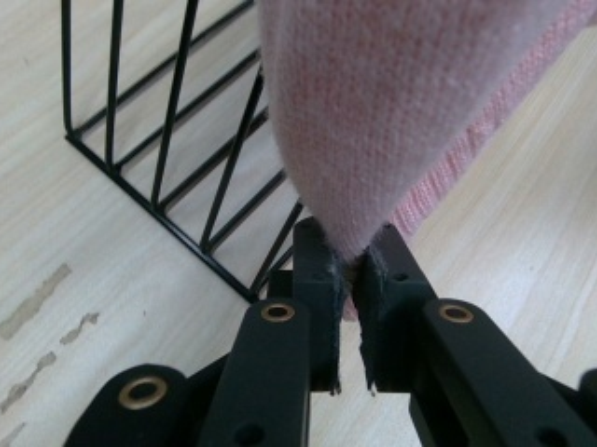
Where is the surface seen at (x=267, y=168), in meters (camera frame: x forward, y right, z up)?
(0.215, -0.016, 0.029)

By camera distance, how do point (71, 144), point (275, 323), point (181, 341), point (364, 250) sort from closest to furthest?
point (275, 323) → point (364, 250) → point (181, 341) → point (71, 144)

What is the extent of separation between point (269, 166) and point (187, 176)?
0.140 feet

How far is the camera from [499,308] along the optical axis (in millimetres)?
198

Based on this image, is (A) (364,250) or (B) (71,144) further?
(B) (71,144)

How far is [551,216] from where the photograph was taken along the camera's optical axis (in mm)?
218

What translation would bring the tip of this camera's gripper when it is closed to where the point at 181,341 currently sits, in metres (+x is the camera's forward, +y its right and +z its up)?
(0.068, -0.064, -0.045)

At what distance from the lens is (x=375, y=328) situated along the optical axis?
8.1 centimetres

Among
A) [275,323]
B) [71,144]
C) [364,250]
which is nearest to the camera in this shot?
[275,323]

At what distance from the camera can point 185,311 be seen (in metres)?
0.186

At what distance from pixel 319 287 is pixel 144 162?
0.526ft

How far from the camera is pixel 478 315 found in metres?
0.071

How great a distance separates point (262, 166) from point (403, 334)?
0.492 ft

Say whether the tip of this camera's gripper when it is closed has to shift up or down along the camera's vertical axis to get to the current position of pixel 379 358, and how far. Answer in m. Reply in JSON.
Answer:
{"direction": "down", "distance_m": 0.020}

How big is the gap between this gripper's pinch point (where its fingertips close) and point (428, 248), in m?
0.108

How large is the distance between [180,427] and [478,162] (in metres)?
0.218

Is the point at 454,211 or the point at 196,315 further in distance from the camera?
the point at 454,211

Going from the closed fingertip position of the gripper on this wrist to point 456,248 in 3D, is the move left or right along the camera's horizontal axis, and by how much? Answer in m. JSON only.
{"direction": "right", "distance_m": 0.070}

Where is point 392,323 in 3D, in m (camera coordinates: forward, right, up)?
(0.080, 0.019, -0.020)

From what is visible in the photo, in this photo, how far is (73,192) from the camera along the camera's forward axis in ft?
0.663

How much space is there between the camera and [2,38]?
0.761 ft

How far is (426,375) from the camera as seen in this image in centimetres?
7.5

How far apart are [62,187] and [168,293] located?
7.8 cm

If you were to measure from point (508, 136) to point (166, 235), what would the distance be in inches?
7.82

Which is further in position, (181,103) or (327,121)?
(181,103)

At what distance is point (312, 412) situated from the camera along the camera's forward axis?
176 mm

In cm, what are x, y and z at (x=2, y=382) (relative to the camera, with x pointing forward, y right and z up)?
(17.0, -12.4, -6.7)
